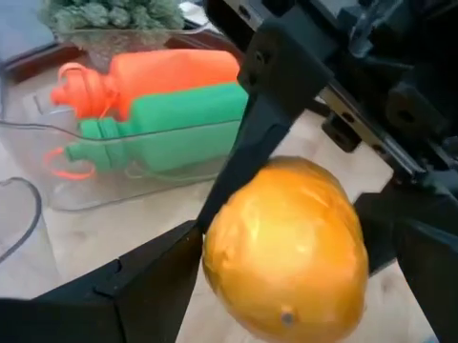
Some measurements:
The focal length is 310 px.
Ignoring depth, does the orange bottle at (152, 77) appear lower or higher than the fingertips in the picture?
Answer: The orange bottle at (152, 77) is higher in the picture.
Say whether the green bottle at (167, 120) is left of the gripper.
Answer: Yep
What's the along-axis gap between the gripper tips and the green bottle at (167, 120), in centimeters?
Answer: The forward offset of the green bottle at (167, 120) from the gripper's fingertips along the approach axis is 17.1 centimeters.
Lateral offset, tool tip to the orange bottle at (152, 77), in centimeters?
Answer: Lining my fingers up with the orange bottle at (152, 77) takes a sideways move of 12.6 centimeters to the left.
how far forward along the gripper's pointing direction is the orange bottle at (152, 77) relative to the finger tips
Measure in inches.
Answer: Measured along the approach axis, the fingertips are short of the orange bottle at (152, 77) by 8.7 inches.
